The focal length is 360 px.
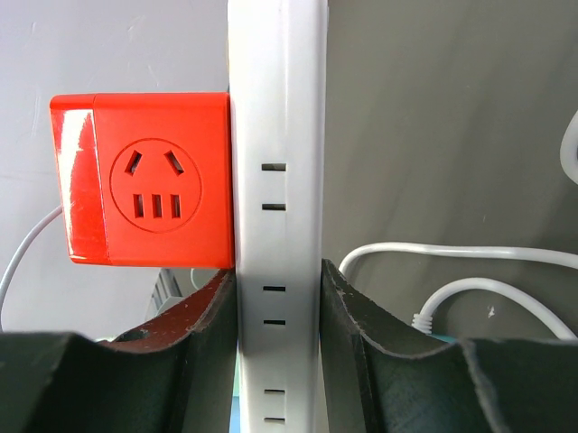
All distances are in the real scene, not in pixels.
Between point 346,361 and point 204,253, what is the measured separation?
0.06 m

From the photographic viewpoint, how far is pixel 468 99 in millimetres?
251

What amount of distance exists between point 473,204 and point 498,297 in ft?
0.20

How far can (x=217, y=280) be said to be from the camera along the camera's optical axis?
4.64 inches

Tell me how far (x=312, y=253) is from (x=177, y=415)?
6.8cm

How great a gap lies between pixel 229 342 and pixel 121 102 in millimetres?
83

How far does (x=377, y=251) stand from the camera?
0.29 metres

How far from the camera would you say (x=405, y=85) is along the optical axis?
30.2 centimetres

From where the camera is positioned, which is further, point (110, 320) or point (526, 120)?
point (110, 320)

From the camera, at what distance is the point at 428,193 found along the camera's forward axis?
0.27m

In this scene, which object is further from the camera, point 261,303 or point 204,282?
point 204,282

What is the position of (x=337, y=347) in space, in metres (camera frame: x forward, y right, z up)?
(0.095, 0.013, -0.034)

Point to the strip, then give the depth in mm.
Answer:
(275, 135), 110 mm

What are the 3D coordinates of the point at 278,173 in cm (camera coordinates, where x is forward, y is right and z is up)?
(11.3, -0.3, 1.5)

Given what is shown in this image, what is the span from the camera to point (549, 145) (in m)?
0.20

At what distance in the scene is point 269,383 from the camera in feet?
0.44

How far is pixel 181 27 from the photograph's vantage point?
652 mm

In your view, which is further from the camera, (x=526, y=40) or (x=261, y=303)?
(x=526, y=40)
